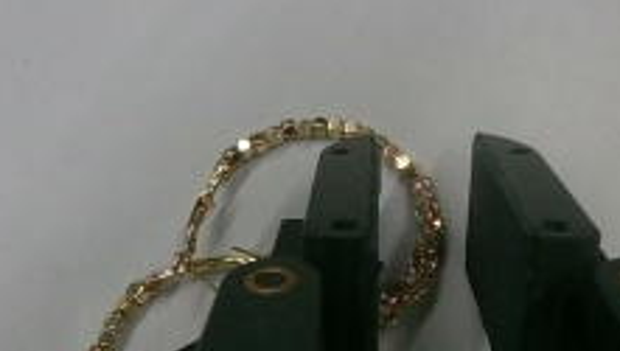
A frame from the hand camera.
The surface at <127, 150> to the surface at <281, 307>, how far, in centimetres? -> 6.5 cm
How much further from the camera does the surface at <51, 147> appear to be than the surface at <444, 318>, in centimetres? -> 2.2 cm
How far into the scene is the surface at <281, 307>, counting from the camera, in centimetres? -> 6.8 cm
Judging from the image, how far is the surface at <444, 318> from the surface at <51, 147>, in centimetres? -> 8.1 cm
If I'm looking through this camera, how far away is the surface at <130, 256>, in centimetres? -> 11.3 cm
